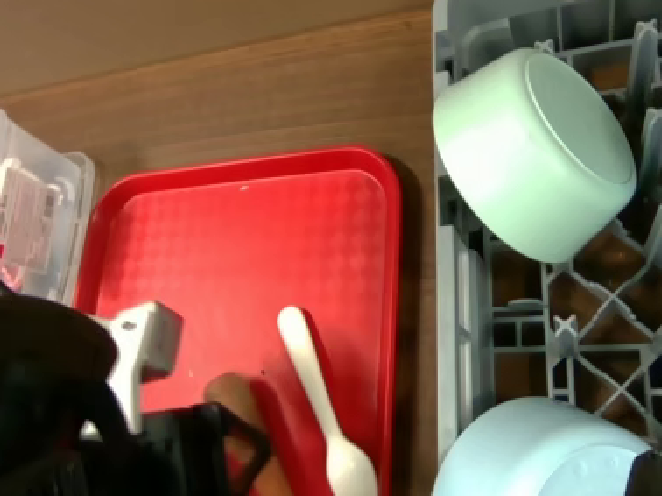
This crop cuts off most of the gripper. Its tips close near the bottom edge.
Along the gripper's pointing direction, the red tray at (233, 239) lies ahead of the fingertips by 0.367 meters.
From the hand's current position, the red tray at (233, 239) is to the left.
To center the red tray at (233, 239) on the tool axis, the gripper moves 0.103 meters to the left and 0.101 meters down.
